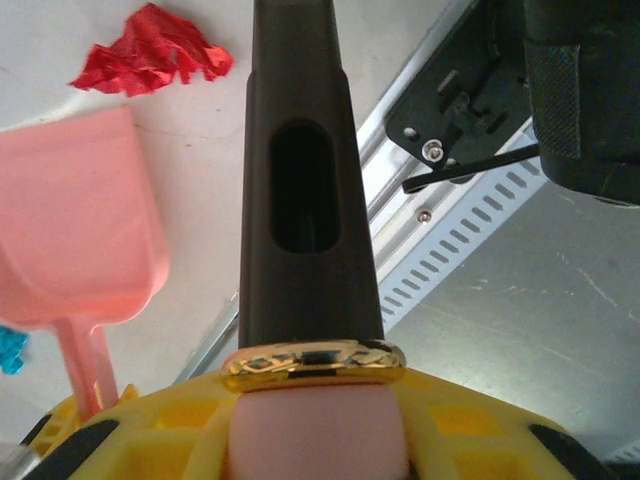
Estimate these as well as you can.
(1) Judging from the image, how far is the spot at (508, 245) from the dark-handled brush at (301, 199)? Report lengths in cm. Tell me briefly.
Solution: Somewhere around 25.6 cm.
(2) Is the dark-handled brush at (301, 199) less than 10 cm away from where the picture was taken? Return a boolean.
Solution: True
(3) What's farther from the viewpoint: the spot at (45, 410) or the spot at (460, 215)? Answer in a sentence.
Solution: I think the spot at (45, 410).
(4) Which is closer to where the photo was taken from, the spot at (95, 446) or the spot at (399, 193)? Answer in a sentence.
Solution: The spot at (95, 446) is nearer the lens.
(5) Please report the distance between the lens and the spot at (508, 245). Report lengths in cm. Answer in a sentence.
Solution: It's 29.3 cm away.
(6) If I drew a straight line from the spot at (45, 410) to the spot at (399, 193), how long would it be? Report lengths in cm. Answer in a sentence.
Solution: The distance is about 42.3 cm.
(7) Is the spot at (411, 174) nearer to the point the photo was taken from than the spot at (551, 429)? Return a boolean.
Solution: False
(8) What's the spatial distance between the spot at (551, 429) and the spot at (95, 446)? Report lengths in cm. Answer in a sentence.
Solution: It's about 7.1 cm.
